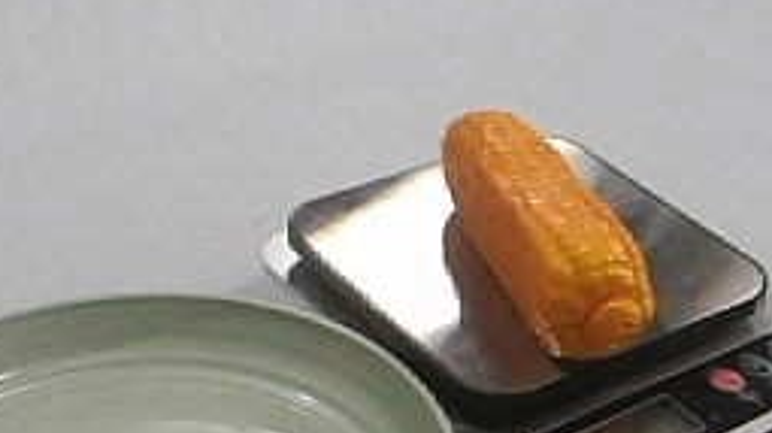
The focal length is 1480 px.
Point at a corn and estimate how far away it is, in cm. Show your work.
Position in the image: (570, 267)
Edge pixels: (491, 266), (597, 196)
Apparent size = sqrt((597 - 491)^2 + (266 - 196)^2) = 127 px
Actual size ≈ 4.3 cm
Depth = focal length * actual size / apparent size = 1480 * 4.3 / 127 = 50.1 cm
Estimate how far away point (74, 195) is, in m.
0.637
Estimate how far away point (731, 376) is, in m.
0.516
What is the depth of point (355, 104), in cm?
72.4
